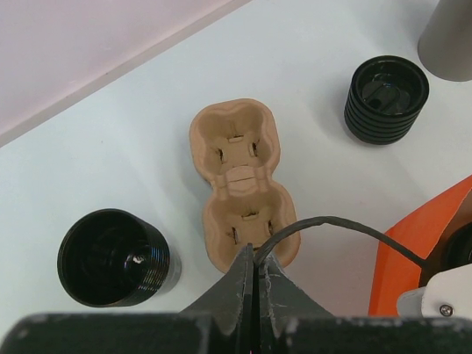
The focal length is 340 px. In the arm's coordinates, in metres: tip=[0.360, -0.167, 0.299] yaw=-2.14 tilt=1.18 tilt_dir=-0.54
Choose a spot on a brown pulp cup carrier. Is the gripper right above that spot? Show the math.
Brown pulp cup carrier: at (234, 135)
Where the gripper would land: (277, 293)
Error right in the picture ≈ -0.051 m
Error up in the picture ≈ 0.202 m
Picture right, in the arm's axes = (cos(yaw), sin(yaw)) = (cos(-2.14), sin(-2.14)) = (-0.539, -0.842)
Picture up, in the arm's axes = (-sin(yaw), cos(yaw)) = (0.842, -0.539)
Move = error right * picture right + error up * picture up = -0.051 * (-0.539, -0.842) + 0.202 * (0.842, -0.539) = (0.198, -0.066) m
Target = tip + move = (0.360, -0.167) + (0.198, -0.066) = (0.558, -0.233) m
Distance to move = sqrt(0.198^2 + (-0.066)^2) = 0.209 m
Lined up (within 0.02 m)? 0.209 >= 0.02, so no
